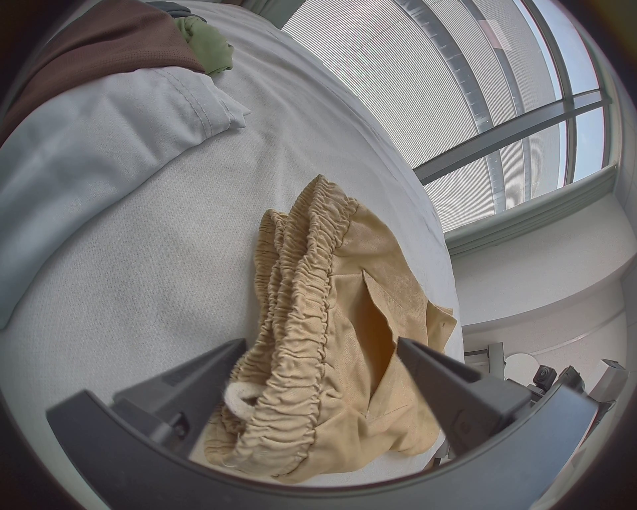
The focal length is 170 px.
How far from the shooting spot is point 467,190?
3.563 ft

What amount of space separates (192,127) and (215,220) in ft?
0.23

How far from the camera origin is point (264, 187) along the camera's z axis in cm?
13.5

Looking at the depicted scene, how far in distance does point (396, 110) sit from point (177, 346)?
1367mm

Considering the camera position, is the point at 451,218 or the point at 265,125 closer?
the point at 265,125

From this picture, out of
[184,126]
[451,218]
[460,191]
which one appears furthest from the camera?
[451,218]

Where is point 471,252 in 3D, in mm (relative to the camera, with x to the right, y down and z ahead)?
(1662, -35, 1479)

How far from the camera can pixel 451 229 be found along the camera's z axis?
146.2 centimetres

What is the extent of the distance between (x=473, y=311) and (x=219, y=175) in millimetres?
2115

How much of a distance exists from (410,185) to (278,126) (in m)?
0.67

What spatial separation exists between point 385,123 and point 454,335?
1.26m

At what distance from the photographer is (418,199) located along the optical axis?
656mm

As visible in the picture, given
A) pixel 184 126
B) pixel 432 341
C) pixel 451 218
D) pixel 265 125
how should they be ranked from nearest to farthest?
pixel 184 126 → pixel 265 125 → pixel 432 341 → pixel 451 218

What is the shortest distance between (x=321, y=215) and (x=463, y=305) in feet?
6.74

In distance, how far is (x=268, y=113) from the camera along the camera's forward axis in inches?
6.37

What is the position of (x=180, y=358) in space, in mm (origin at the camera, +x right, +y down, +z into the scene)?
(-72, 53, 66)

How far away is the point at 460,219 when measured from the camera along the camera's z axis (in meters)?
1.33

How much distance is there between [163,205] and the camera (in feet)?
0.26

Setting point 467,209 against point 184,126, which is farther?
point 467,209

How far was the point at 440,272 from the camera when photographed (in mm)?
550

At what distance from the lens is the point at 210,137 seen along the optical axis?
0.357 feet

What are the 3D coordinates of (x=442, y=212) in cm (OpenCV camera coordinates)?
(113.4, -39.9, 133.1)
